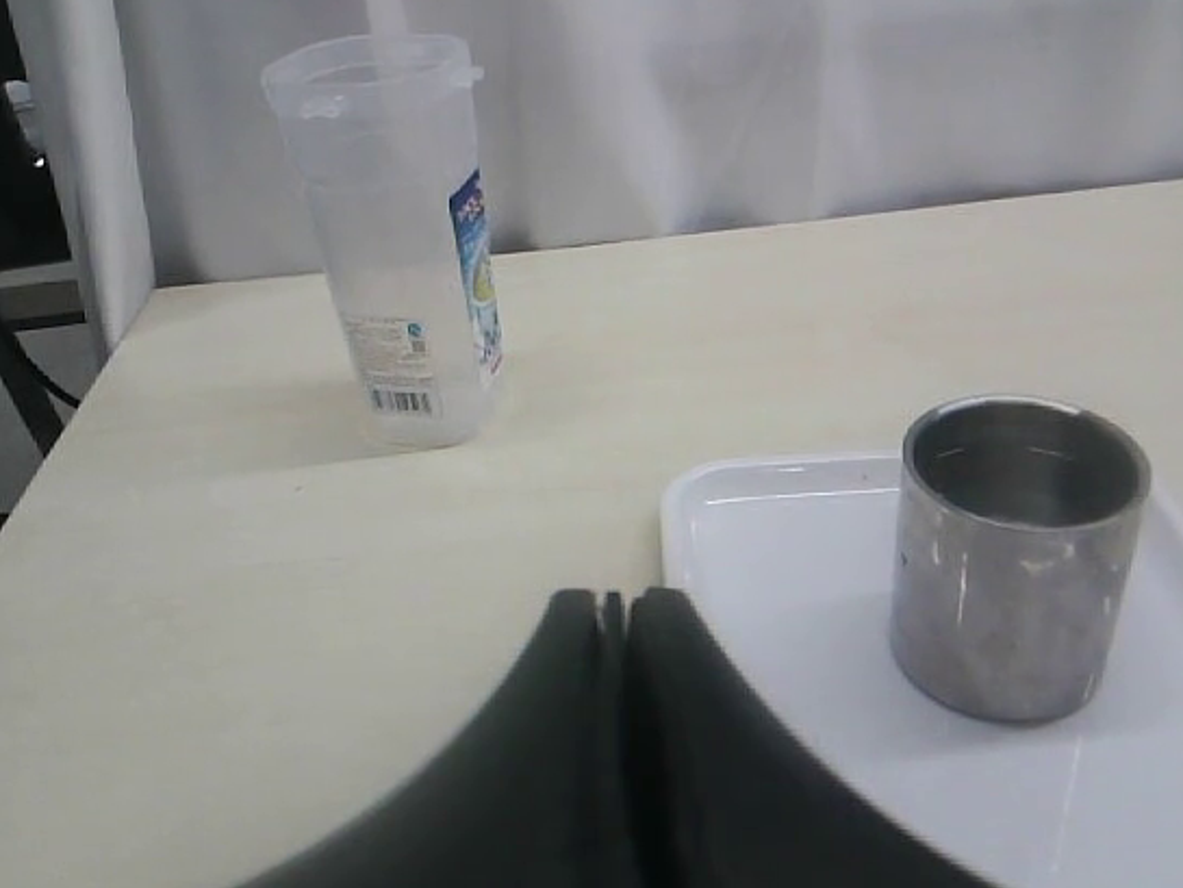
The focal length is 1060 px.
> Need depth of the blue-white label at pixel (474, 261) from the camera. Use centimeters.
It's roughly 46.5 centimeters from the lens.
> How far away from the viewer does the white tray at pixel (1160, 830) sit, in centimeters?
About 30.5 centimeters.
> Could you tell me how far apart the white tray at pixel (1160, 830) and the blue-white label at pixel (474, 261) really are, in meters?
approx 0.329 meters
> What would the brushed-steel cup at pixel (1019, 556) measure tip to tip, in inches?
Roughly 4.0 inches.
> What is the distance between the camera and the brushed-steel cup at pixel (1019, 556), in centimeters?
I'd estimate 30.4 centimeters.
